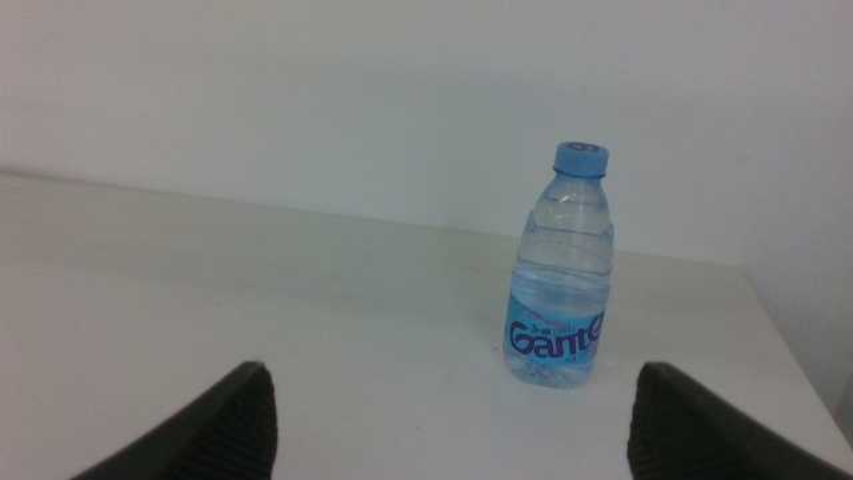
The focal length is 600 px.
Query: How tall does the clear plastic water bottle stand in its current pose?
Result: 16.6 centimetres.
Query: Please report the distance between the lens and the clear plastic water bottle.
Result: 38.2 centimetres.
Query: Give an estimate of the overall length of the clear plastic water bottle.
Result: 16.7 centimetres.
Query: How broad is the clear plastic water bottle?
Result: 5.8 centimetres.
